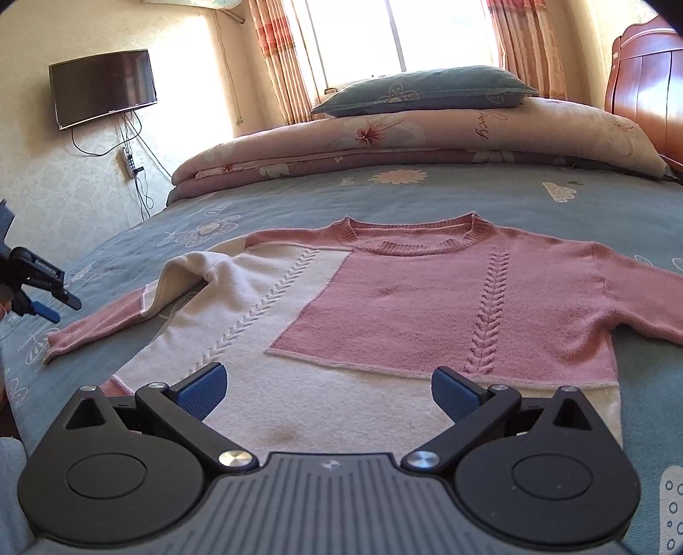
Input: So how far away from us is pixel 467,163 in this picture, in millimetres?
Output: Close to 788 mm.
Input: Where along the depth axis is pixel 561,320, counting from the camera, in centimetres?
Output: The camera is 21.0 cm from pixel 561,320.
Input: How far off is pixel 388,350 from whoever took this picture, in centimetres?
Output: Its depth is about 24.0 cm.
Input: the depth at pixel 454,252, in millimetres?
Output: It's about 353 mm away.
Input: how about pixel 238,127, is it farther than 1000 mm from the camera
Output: Yes.
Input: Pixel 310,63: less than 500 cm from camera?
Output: Yes.
